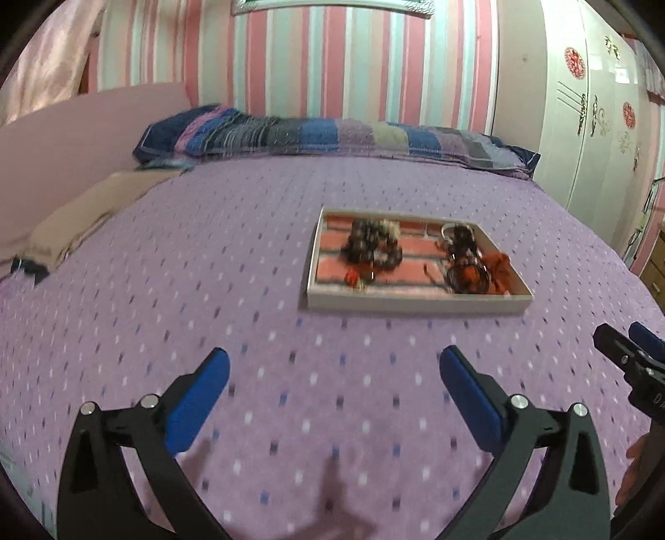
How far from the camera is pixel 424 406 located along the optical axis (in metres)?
0.210

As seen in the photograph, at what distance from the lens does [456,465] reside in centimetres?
15.7

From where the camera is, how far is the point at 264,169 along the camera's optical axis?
0.869 metres

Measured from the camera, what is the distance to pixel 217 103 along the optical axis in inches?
55.92

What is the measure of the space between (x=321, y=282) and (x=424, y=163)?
94.2 cm

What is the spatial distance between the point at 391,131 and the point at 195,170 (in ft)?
2.951

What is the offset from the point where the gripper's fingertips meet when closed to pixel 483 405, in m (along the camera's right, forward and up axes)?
(0.052, -0.063, -0.011)

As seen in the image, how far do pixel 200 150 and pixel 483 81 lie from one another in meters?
1.905

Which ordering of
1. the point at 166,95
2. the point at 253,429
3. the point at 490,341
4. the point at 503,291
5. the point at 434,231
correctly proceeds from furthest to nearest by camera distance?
1. the point at 166,95
2. the point at 434,231
3. the point at 503,291
4. the point at 490,341
5. the point at 253,429

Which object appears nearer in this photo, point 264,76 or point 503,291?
point 503,291

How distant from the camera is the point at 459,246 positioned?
1.367 feet

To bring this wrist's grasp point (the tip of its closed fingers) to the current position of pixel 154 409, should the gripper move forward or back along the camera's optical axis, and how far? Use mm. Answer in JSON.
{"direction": "back", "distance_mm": 72}

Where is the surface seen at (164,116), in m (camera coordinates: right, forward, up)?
(-1.069, 1.134, 0.988)

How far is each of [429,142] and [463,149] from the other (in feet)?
0.651

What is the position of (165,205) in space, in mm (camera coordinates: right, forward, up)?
(-479, 602, 191)

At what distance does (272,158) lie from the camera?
1.005m

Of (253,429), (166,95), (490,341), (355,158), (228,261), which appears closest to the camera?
(253,429)

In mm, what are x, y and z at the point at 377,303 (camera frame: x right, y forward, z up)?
(53, 300, -37)

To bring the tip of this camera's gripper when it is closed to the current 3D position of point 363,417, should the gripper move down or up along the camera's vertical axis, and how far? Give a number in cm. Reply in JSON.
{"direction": "down", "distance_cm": 9.7}

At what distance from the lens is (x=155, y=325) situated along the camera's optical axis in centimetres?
27.0

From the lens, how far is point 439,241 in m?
0.450

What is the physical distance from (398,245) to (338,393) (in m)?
0.299

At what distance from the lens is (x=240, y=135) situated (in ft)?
3.449

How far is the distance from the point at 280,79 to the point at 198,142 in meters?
0.783

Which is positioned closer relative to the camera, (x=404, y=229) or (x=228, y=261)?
(x=228, y=261)

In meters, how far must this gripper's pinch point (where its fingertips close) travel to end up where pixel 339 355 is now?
0.141

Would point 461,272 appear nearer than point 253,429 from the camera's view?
No
